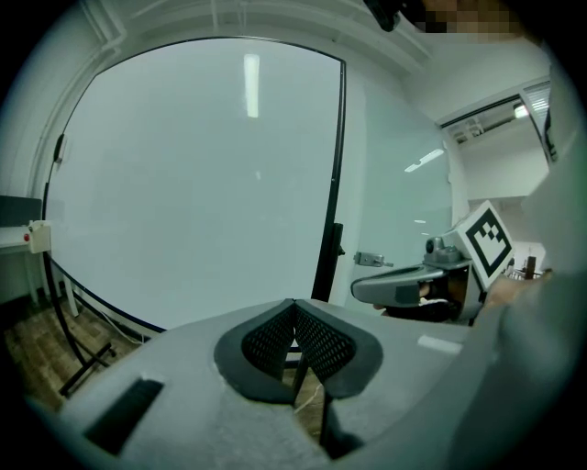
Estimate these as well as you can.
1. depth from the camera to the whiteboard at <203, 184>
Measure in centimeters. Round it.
Around 23 centimeters.
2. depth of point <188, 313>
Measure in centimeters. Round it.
Around 24 centimeters.
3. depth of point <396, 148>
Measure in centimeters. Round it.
Around 79 centimeters.
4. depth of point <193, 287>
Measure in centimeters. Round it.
Around 24 centimeters.
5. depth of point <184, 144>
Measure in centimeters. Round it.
Around 22 centimeters.
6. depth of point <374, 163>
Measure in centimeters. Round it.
Around 80 centimeters.
